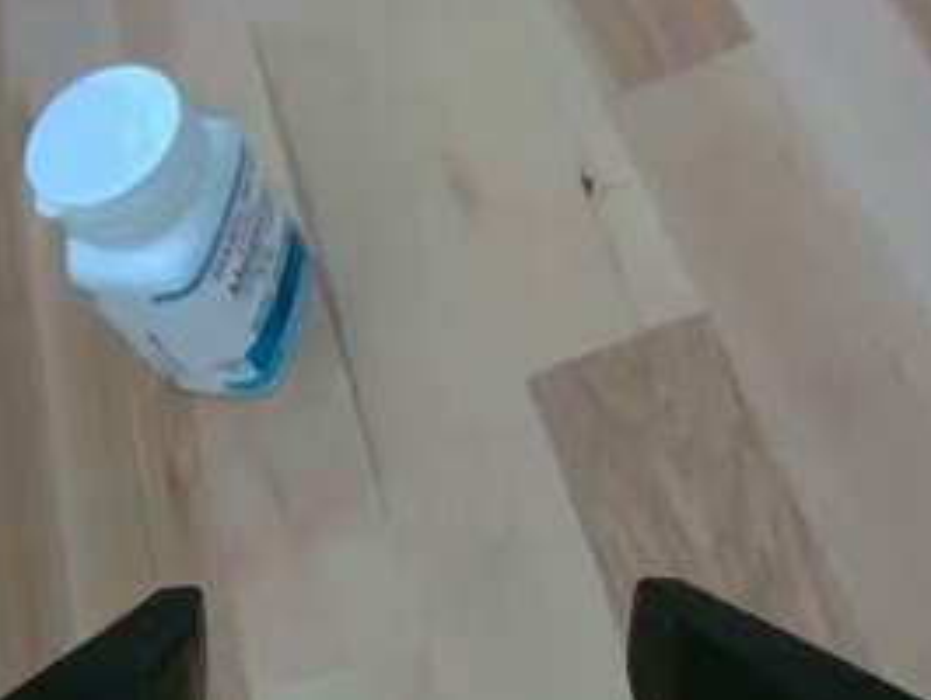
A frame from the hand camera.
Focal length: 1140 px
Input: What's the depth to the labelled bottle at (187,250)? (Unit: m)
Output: 0.260 m
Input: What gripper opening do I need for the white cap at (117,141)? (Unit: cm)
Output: 4.1 cm
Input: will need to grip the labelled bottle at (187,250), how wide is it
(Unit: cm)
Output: 5.0 cm
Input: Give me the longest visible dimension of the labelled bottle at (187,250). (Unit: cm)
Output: 9.0 cm
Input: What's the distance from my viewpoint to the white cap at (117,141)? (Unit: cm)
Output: 24.9 cm
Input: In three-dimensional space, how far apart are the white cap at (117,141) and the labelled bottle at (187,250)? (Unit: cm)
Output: 2.8 cm
